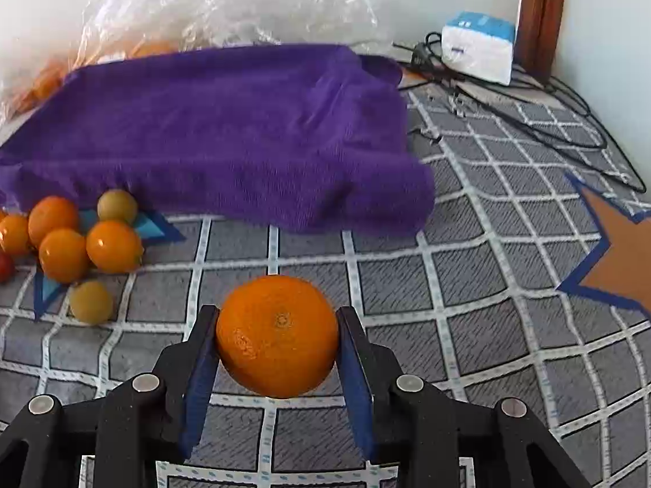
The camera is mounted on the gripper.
Is the 50 mm opening of the gripper too small for the orange seen at (275, 326)? Return a boolean.
Answer:
False
What depth direction, closer to the camera or farther from it, takes the purple towel seen at (291, 138) to the orange seen at (275, 326)?
Answer:
Closer.
In the image, should the purple towel seen at (291, 138) move up or down to reach the orange seen at (275, 326)?
Answer:
Down.
